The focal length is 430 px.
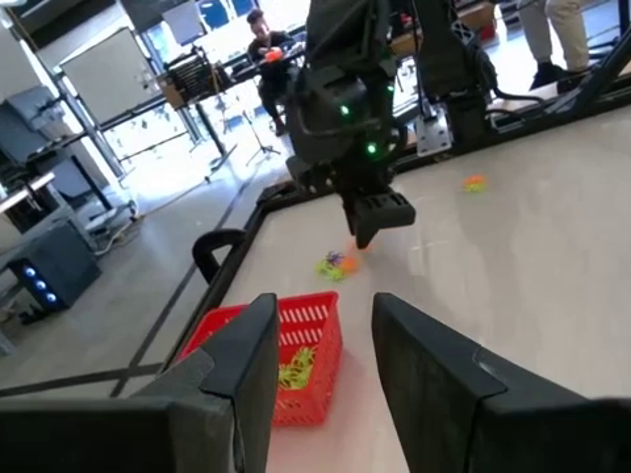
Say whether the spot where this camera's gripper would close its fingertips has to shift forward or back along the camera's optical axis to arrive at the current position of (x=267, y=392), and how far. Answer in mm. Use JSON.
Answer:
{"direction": "back", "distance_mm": 24}

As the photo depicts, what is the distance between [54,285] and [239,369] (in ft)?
8.925

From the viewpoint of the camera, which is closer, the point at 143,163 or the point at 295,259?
the point at 295,259

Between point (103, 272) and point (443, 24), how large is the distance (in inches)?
103.46

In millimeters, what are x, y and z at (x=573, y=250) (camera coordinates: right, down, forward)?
(235, 13, 403)

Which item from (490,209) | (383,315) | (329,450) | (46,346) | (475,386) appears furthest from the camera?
(46,346)

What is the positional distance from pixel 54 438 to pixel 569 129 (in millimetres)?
683

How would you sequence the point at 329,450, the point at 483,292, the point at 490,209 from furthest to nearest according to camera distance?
the point at 490,209, the point at 483,292, the point at 329,450

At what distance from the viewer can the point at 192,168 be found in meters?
3.716

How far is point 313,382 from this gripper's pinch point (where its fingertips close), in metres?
0.233

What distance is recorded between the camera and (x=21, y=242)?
7.885 ft

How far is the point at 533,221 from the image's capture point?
459 mm

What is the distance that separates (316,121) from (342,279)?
0.624 feet

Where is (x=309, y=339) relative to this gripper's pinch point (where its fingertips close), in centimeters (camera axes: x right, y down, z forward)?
(-0.9, 7.9, 29.9)

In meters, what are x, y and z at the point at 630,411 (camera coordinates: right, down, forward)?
(0.026, 0.015, 0.037)

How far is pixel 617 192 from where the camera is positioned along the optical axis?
448 mm

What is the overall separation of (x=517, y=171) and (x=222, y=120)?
3.247m

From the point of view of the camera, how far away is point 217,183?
3.245 meters

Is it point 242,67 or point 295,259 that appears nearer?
point 295,259

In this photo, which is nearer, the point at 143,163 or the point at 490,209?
the point at 490,209

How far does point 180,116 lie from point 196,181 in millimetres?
603

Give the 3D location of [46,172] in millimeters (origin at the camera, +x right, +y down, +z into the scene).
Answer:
(-1713, -407, 2579)

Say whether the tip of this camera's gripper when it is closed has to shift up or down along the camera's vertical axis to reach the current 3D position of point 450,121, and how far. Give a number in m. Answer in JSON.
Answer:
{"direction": "up", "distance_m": 0.186}

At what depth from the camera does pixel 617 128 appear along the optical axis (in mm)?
550

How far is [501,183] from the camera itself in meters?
0.543

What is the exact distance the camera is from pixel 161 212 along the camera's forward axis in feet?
10.534

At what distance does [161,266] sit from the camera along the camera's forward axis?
238.1cm
